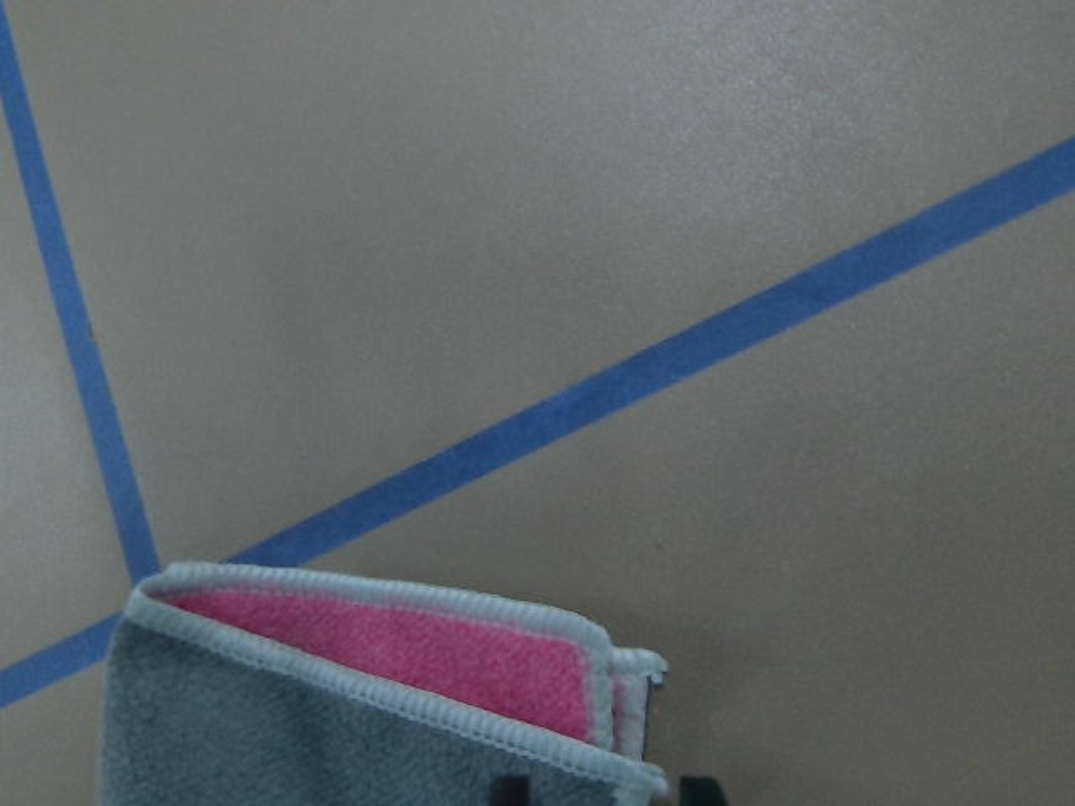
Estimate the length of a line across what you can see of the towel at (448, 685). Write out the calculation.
Actual span ≈ 12.7 cm
Opposite edges: (108, 685), (649, 685)
Apparent span = 649 − 108 = 541 px
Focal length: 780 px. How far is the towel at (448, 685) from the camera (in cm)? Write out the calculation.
Distance = focal length × actual span ÷ apparent span = 780 × 12.7 ÷ 541 = 18.3 cm
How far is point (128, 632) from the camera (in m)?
0.183
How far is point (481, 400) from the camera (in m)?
0.189
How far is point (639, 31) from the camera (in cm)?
19.1
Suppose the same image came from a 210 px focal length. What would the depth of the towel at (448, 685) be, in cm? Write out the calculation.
Distance = focal length × actual span ÷ apparent span = 210 × 12.7 ÷ 541 = 4.9 cm
